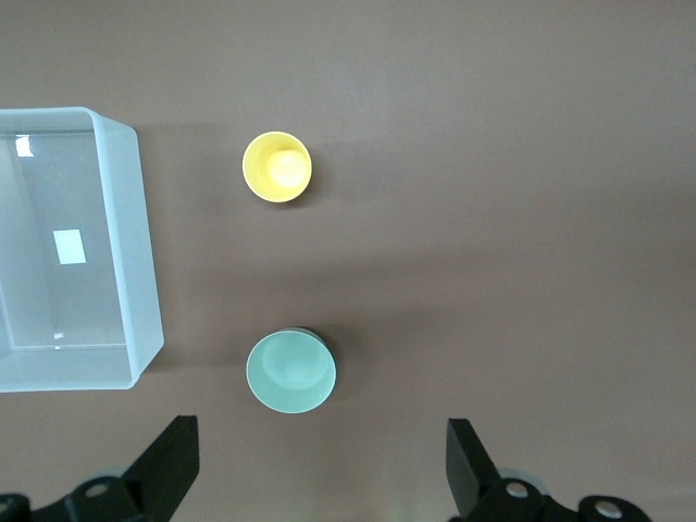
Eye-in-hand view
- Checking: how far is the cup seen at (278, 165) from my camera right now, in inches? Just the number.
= 21.5
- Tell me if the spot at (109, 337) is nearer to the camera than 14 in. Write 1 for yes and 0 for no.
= 0
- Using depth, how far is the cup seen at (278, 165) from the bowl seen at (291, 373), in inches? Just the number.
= 11.6
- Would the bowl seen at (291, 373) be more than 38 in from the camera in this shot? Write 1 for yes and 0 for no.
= 0
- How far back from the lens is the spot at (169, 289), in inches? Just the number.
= 23.1
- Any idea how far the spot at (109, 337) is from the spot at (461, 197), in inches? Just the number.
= 21.0
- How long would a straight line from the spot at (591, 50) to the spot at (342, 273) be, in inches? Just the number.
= 16.5
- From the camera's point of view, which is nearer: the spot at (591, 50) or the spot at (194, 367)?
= spot at (591, 50)
